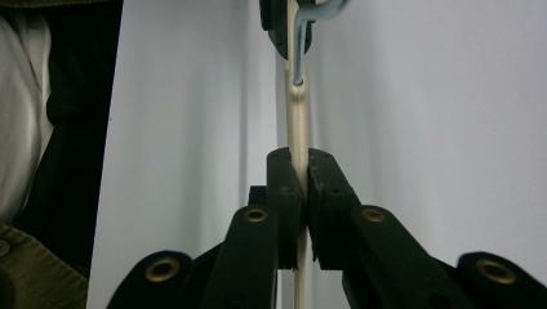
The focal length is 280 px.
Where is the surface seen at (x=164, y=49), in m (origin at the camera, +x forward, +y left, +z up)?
(0.236, 0.092, 0.089)

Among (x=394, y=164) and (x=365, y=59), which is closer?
(x=394, y=164)

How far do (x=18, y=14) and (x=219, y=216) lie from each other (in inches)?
10.75

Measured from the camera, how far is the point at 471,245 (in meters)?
0.213

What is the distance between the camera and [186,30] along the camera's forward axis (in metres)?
0.242

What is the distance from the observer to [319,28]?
9.90 inches

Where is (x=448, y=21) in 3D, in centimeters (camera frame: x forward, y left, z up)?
(26.5, -16.7, 12.7)

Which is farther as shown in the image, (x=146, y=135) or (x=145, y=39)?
(x=145, y=39)

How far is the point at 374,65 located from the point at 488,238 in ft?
0.546

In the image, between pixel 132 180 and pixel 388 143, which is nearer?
pixel 132 180

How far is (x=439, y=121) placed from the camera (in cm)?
23.7

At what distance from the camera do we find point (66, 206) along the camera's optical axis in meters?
0.235

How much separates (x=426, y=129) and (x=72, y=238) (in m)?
0.309

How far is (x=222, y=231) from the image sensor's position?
20.3 centimetres

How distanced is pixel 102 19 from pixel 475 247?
41.1 centimetres

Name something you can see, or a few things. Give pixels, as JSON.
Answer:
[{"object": "hook", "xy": [299, 41]}]

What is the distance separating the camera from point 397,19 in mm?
261

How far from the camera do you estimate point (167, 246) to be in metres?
0.198
